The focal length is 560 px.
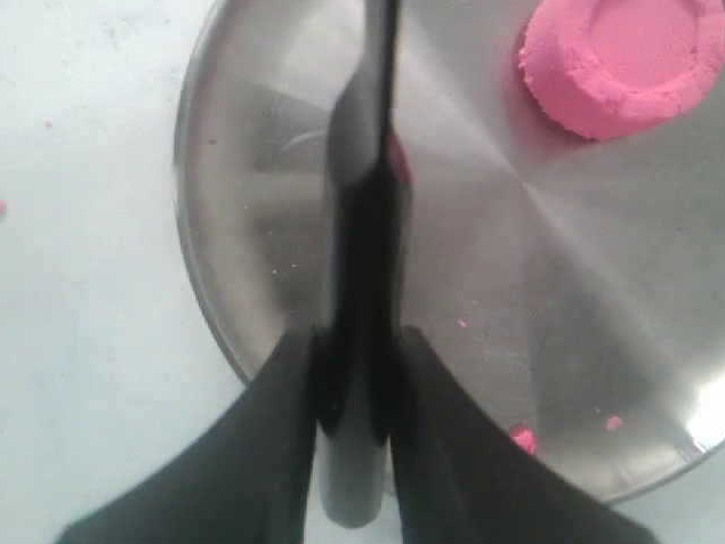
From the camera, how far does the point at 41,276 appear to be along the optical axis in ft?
0.73

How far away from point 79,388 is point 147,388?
0.03m

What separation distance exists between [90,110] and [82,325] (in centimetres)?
8.6

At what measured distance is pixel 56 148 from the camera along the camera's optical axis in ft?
0.74

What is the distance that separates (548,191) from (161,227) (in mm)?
155

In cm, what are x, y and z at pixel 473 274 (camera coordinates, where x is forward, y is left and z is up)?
(22.1, -4.3, -0.1)

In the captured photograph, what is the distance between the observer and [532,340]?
22.0 cm

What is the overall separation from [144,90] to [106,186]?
4.2 cm

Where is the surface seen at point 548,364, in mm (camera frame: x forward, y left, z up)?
(220, -72, -36)

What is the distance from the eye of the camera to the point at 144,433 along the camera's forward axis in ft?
0.72

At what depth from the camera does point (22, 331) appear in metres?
0.22

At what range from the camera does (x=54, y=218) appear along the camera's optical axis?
0.22 m

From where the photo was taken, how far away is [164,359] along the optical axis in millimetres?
223

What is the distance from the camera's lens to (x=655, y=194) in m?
0.23

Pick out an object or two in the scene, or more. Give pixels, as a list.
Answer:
- black knife (363, 204)
